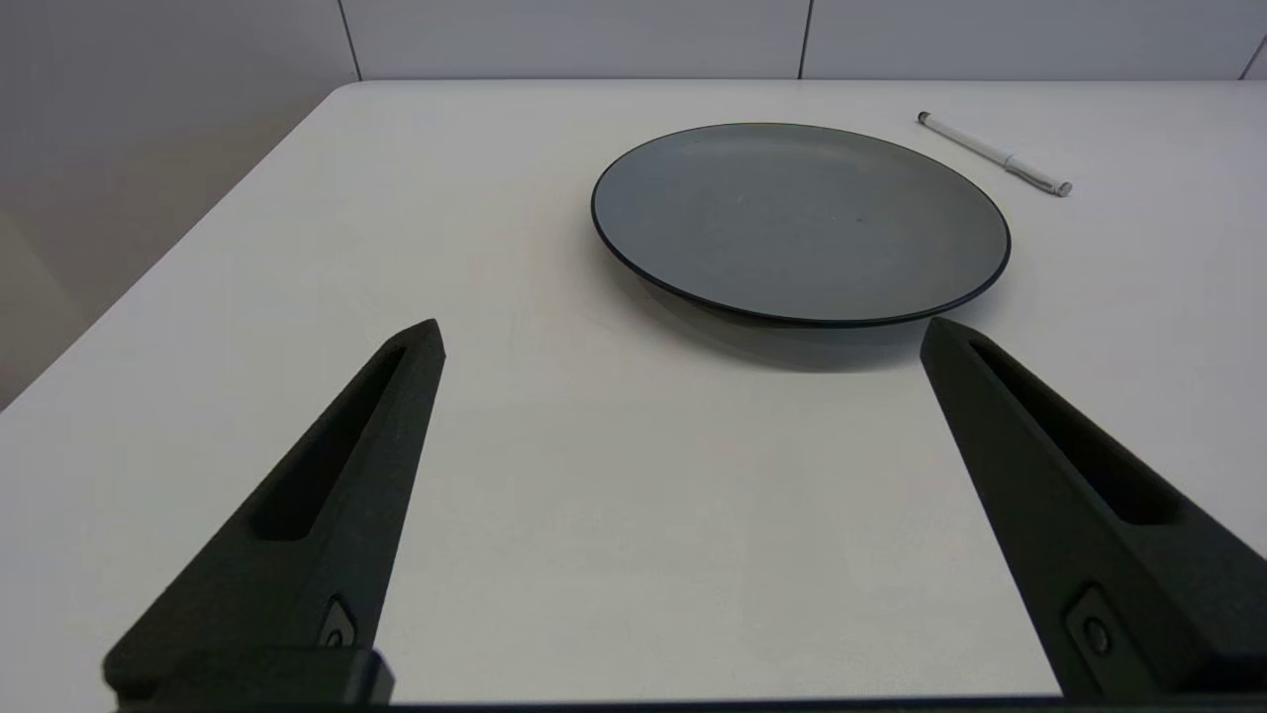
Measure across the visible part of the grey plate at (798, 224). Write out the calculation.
Real size ≈ 22.0 cm
Opposite edges: (592, 197), (1009, 249)
Size in pixels = √((1009 - 592)² + (249 - 197)²) = 420 px
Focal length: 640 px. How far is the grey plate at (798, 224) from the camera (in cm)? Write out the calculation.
Distance from the camera = focal length × real size / size in pixels = 640 × 22.0 / 420 = 33.5 cm
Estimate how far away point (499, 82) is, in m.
0.580
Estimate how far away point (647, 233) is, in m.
0.358
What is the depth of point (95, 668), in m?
0.190
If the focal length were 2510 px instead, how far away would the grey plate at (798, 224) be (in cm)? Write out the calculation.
Distance from the camera = focal length × real size / size in pixels = 2510 × 22.0 / 420 = 131.5 cm
